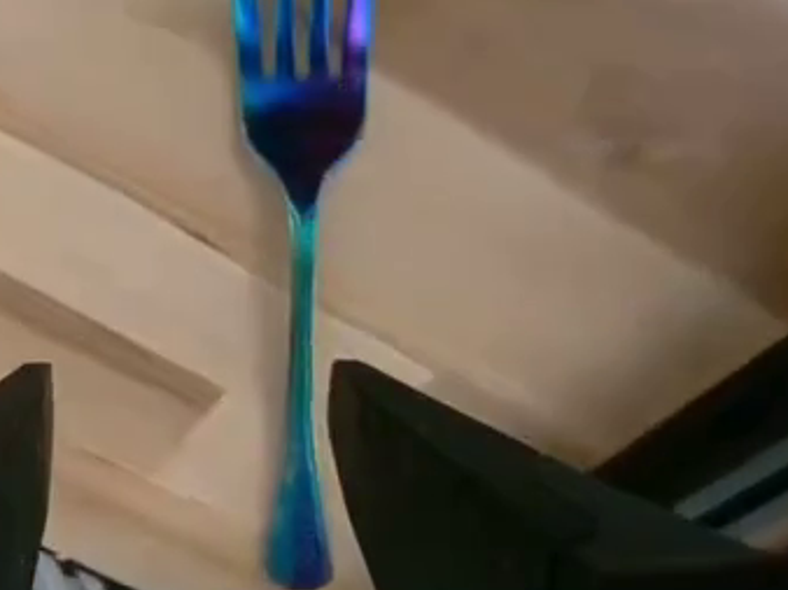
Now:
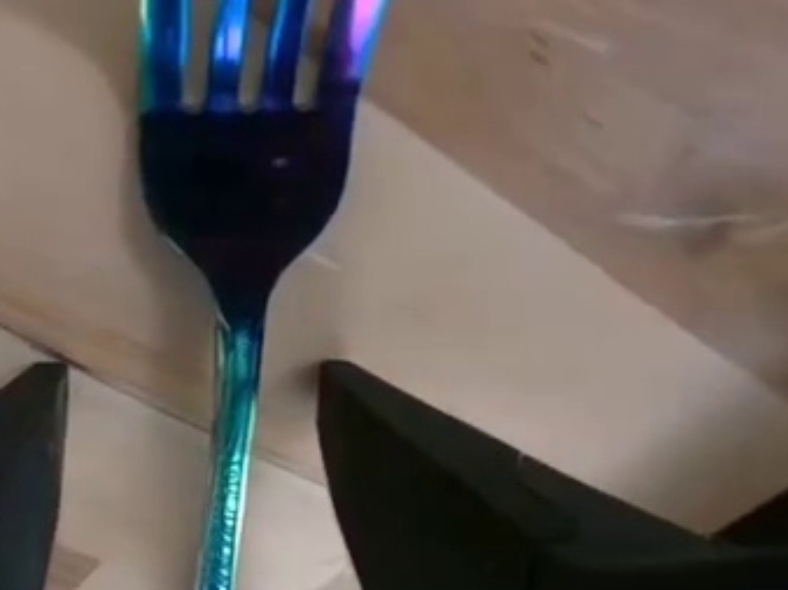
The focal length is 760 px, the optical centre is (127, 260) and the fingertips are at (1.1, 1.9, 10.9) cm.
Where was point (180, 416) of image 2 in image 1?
[270, 280]
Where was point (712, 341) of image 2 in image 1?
[651, 232]
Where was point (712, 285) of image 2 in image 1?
[638, 191]
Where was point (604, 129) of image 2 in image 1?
[531, 78]
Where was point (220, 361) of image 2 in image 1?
[294, 239]
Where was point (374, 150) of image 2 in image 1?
[382, 103]
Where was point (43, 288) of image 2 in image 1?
[187, 189]
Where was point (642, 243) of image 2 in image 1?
[575, 160]
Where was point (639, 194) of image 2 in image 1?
[564, 125]
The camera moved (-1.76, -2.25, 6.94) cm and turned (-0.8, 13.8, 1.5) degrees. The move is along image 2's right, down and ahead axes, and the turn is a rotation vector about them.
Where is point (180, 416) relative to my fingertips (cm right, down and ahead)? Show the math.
In image 1: (270, 280)
Lens distortion: small
Corrected for the turn = (270, 280) rotated by (0.8, -13.8, -1.5) degrees = (86, 268)
Parallax in y = 268 - 416 = -148 px
Pixels from centre = 268 - 260 = 8 px
Depth = (focal length · move down - pixels from centre · move ahead) / parallax = (760 · (-2.25) - 8 · 6.94) / (-148) = (-1710 - 55.52) / (-148) = -1765.52 / (-148) = 11.9 cm
Right of the camera = (x - centre x) · depth / focal length = (180 - 127) · 11.9 / 760 = 0.8 cm
Down from the camera = (y - centre y) · depth / focal length = (416 - 260) · 11.9 / 760 = 2.4 cm
Offset = (right, down, depth) - fingertips = (0.8, 2.4, 11.9) - (1.1, 1.9, 10.9) = (-0.3, 0.5, 1.0) cm
Between the fingers? maybe
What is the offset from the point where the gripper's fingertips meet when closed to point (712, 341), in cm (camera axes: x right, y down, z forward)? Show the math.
In image 1: (651, 232)
Lens distortion: small
Corrected for the turn = (651, 232) rotated by (0.8, -13.8, -1.5) degrees = (415, 215)
Parallax in x = 415 - 712 = -297 px
Pixels from centre = 415 - 127 = 288 px
Depth = (focal length · move right - pixels from centre · move ahead) / parallax = (760 · (-1.76) - 288 · 6.94) / (-297) = (-1337.6 - 1998.72) / (-297) = -3336.32 / (-297) = 11.2 cm
Right of the camera = (x - centre x) · depth / focal length = (712 - 127) · 11.2 / 760 = 8.6 cm
Down from the camera = (y - centre y) · depth / focal length = (341 - 260) · 11.2 / 760 = 1.2 cm
Offset = (right, down, depth) - fingertips = (8.6, 1.2, 11.2) - (1.1, 1.9, 10.9) = (7.5, -0.7, 0.3) cm
Between the fingers? no
